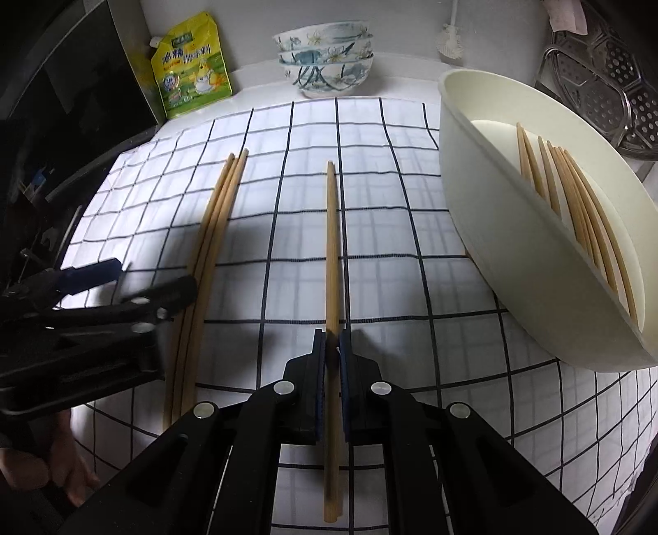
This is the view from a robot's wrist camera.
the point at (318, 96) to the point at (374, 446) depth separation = 0.148 meters
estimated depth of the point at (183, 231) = 0.173 meters
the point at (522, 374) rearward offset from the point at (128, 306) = 0.032 meters
